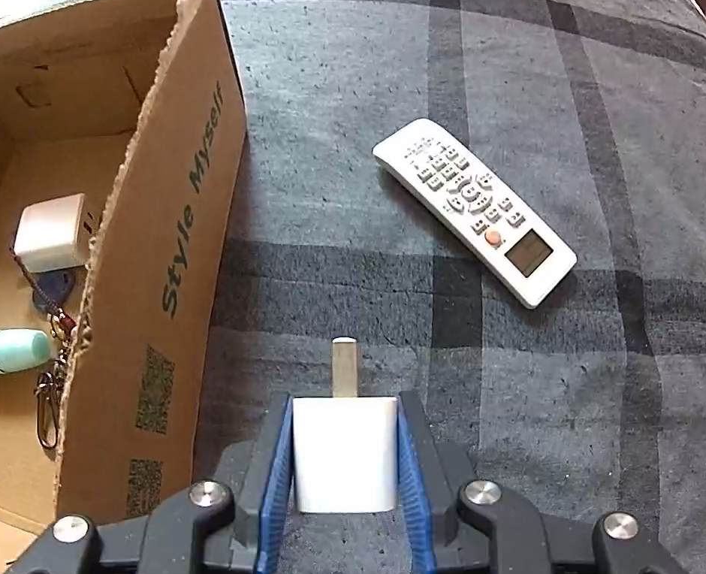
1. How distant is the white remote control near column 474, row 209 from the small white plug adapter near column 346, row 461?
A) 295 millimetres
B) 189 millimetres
B)
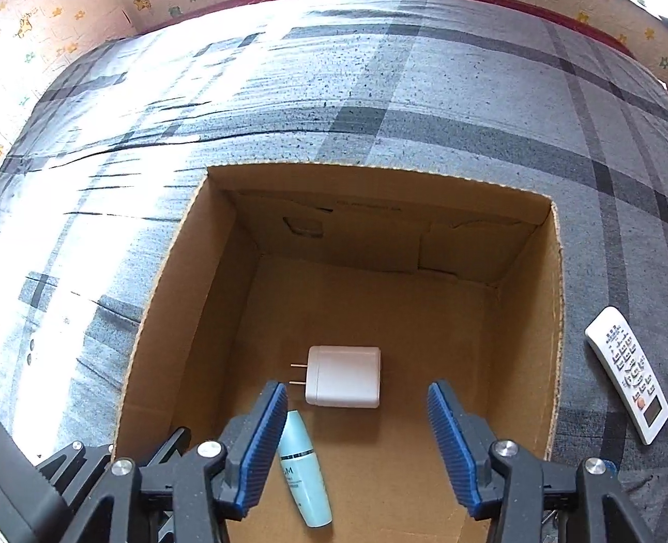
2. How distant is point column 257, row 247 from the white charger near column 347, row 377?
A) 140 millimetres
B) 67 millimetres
A)
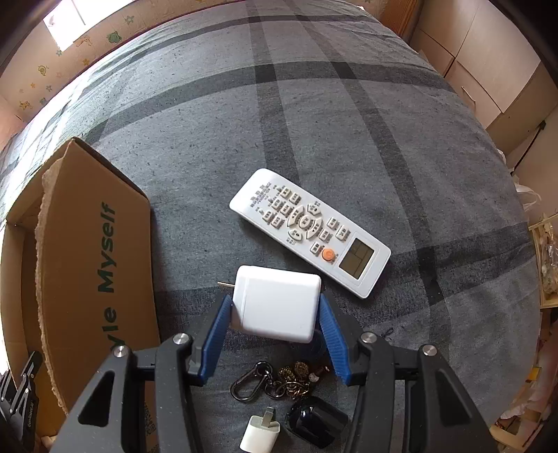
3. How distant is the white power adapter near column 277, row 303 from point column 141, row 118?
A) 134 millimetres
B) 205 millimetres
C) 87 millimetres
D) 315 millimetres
D)
